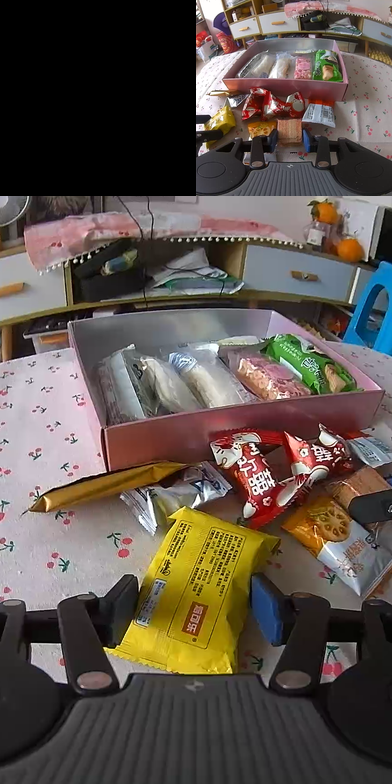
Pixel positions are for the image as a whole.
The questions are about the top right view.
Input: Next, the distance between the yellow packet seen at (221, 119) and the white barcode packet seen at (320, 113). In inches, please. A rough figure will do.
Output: approx. 6 in
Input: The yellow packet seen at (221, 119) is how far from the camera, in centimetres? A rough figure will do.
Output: approx. 16 cm
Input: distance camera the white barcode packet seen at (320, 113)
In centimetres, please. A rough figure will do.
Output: approx. 16 cm
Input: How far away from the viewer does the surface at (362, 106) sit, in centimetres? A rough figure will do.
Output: approx. 18 cm
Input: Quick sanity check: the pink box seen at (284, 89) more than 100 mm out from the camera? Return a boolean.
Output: true
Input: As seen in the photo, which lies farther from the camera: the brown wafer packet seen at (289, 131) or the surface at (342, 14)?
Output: the surface at (342, 14)
